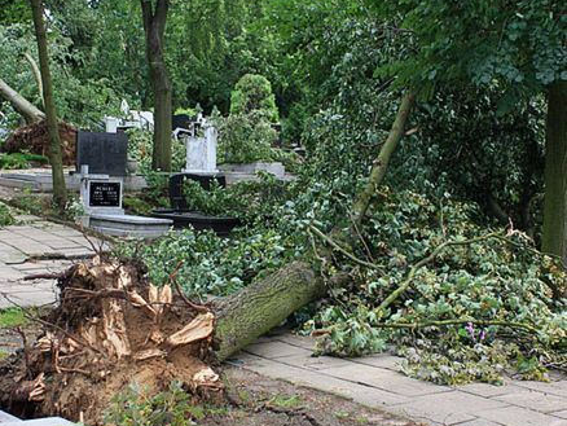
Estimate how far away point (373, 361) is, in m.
6.082
